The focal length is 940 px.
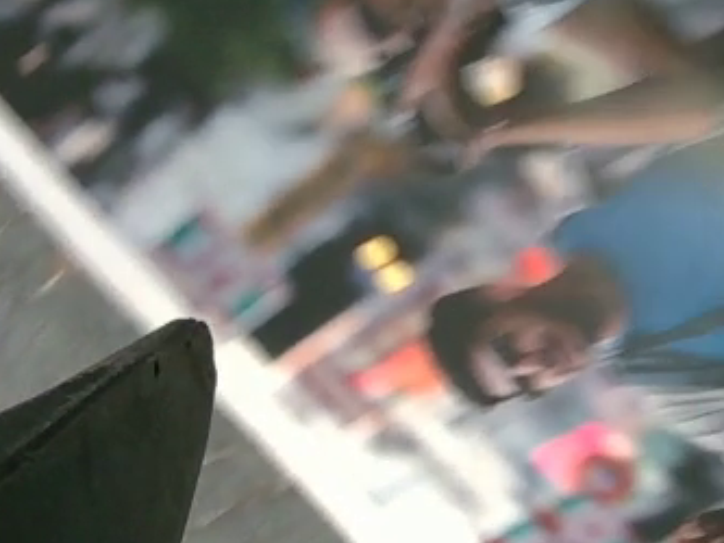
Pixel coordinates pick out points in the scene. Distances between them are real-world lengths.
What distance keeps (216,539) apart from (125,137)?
15.7 cm

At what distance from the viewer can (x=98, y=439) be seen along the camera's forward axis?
0.110m

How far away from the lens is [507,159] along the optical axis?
0.793 ft

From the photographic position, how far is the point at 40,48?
0.930ft

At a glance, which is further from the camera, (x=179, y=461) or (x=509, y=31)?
(x=509, y=31)

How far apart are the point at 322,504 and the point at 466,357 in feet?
0.280

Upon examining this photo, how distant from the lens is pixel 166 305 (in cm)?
31.2

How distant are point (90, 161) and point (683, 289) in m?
0.179

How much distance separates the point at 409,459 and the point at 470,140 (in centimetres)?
11.2

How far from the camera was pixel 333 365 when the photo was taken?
29.7cm

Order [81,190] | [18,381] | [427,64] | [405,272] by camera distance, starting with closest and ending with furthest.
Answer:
[427,64]
[405,272]
[81,190]
[18,381]

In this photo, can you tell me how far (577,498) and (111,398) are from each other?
20.3cm

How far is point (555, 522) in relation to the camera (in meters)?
0.292

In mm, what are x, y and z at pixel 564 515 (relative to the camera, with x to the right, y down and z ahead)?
(63, 76, 291)

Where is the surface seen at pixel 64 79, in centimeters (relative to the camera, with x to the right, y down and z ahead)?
(-8.5, -5.7, 28.5)

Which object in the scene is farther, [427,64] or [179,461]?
[427,64]

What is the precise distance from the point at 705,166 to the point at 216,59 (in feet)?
0.439

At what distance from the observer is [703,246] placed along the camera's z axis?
232mm

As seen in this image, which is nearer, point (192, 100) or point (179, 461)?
point (179, 461)

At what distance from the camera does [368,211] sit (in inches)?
10.46

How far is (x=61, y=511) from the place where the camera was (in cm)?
10.2

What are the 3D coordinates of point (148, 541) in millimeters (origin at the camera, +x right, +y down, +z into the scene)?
(-26, 34, 126)

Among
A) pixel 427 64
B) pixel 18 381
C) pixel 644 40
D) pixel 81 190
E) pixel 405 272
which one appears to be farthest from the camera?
pixel 18 381
